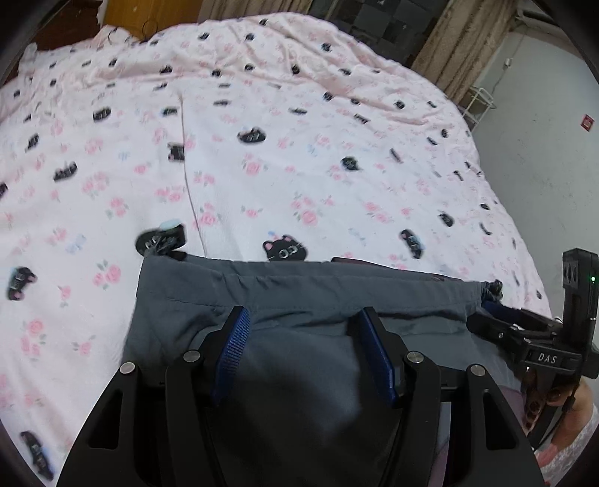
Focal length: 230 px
farther from camera (the surface at x=290, y=430 vs the surface at x=267, y=322) = The surface at x=267, y=322.
Euclidean the surface at x=272, y=135–the surface at x=342, y=365 = 26.0 centimeters.
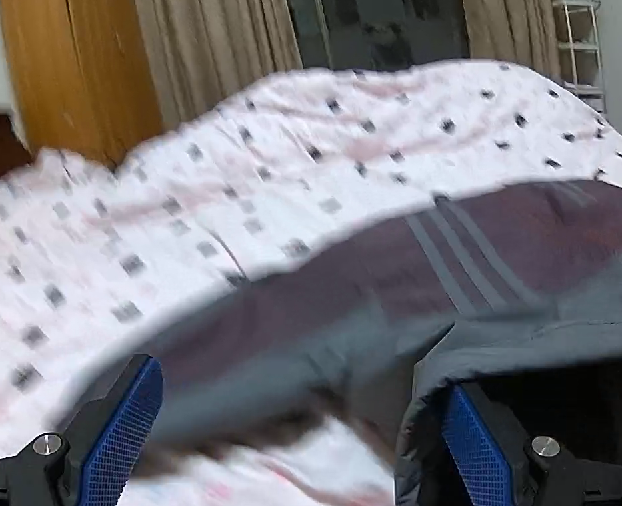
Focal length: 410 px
farther from camera (the surface at x=224, y=407 vs the surface at x=188, y=141) = The surface at x=188, y=141.
Euclidean the surface at x=591, y=3–the surface at x=612, y=162 = 155.6 centimeters.
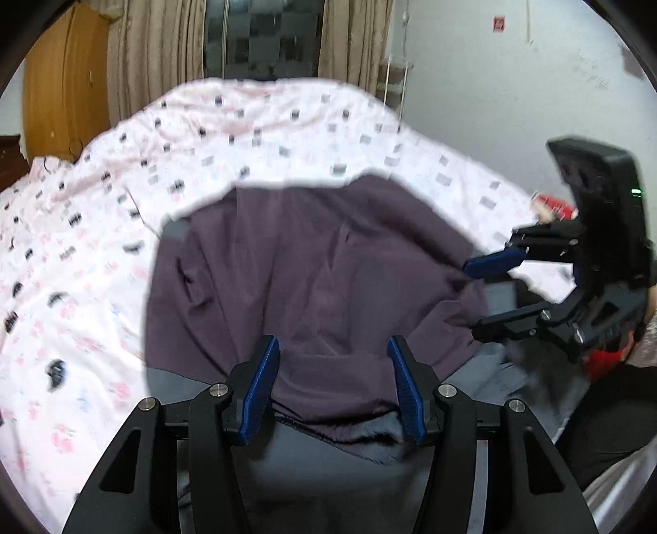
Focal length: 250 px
farther from camera (the surface at x=206, y=438 vs the surface at x=357, y=225) = The surface at x=357, y=225.
Euclidean the surface at x=418, y=314–the surface at x=236, y=292 = 10.3 centimeters.
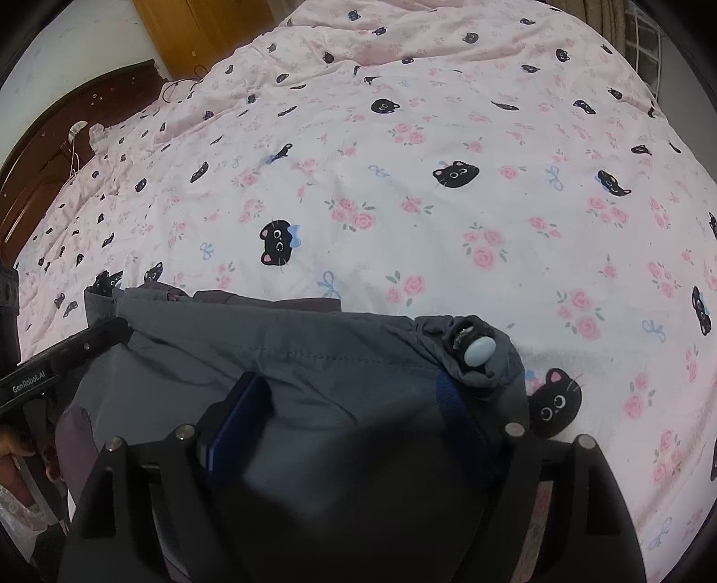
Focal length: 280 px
farther from camera (the surface at x=552, y=420 vs the surface at x=380, y=267) = The surface at x=380, y=267.
Euclidean the surface at x=427, y=442–the surface at x=323, y=213 = 14.6 centimeters.
